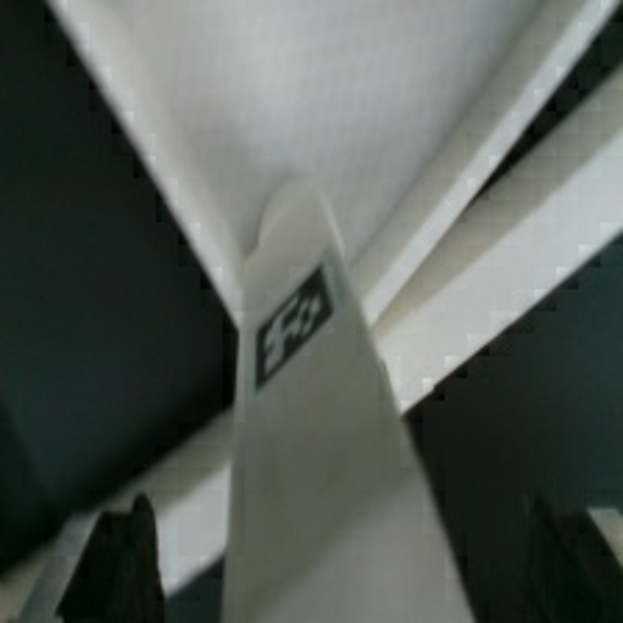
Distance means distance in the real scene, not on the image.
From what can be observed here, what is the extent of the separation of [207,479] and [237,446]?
0.09 metres

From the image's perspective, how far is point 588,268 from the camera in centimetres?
19.9

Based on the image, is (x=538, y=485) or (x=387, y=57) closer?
(x=387, y=57)

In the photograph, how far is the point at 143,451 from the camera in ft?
0.66

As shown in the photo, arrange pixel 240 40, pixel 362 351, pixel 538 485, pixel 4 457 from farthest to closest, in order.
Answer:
pixel 538 485 > pixel 4 457 > pixel 240 40 > pixel 362 351

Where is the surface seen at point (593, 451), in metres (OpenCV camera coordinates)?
(0.139, 0.041, 0.220)

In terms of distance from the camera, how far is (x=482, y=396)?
0.683ft

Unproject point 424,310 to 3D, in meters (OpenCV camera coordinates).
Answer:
(0.042, 0.001, 0.170)

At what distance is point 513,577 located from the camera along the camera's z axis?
0.23 meters

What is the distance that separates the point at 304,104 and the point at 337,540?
0.13 metres

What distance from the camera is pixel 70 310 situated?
0.18 metres

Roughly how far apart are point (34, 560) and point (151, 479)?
0.06 m

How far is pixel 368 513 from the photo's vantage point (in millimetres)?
60

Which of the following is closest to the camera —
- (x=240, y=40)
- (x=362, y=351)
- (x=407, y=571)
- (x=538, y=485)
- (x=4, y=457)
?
(x=407, y=571)

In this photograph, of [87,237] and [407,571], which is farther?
[87,237]

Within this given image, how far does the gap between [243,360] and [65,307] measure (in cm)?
11.2

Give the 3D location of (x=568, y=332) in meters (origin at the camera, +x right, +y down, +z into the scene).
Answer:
(0.118, 0.007, 0.205)

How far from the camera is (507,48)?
6.88 inches

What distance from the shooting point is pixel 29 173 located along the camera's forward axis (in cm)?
17.2

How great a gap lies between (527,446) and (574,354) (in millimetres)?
33

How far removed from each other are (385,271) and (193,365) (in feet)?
0.29

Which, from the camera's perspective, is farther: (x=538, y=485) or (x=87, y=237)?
(x=538, y=485)

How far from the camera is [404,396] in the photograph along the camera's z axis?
17.6 centimetres
